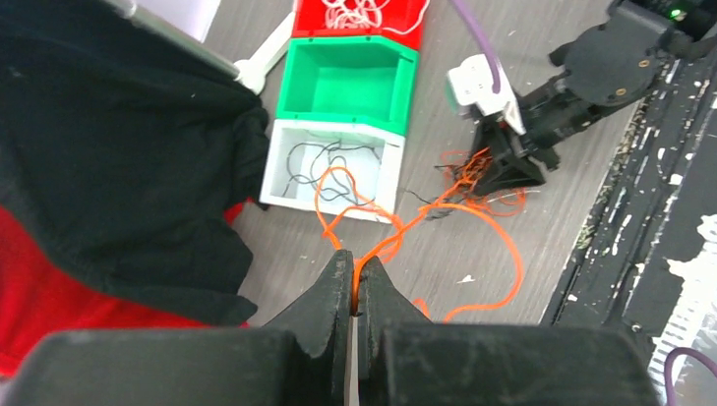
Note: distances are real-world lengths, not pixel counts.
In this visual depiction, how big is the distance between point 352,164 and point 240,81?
23.2cm

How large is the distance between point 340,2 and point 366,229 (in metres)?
0.34

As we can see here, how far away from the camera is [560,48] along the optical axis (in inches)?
13.83

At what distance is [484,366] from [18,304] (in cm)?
46.8

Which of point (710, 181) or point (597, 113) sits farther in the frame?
point (710, 181)

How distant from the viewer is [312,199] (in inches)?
24.94

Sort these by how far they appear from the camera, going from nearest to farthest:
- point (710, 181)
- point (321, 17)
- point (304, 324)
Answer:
point (304, 324)
point (710, 181)
point (321, 17)

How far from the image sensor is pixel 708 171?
0.47m

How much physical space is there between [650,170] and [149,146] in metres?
0.61

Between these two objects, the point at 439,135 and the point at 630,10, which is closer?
the point at 630,10

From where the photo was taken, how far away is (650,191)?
489mm

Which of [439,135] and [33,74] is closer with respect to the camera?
[33,74]

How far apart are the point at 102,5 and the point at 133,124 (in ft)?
0.46

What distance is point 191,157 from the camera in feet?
1.92

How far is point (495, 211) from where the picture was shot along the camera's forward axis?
553 mm

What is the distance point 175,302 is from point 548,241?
43.7 centimetres

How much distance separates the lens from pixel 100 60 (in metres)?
0.48

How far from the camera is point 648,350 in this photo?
0.47 metres

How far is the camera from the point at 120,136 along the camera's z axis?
1.653ft

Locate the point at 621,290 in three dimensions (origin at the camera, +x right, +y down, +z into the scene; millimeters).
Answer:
(304, 101, 487)

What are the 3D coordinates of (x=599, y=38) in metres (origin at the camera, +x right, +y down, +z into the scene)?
(0.170, -0.116, 0.298)

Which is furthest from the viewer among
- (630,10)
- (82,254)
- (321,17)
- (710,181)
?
(321,17)

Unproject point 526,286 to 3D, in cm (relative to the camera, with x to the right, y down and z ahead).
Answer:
(20.9, 10.4, 52.7)
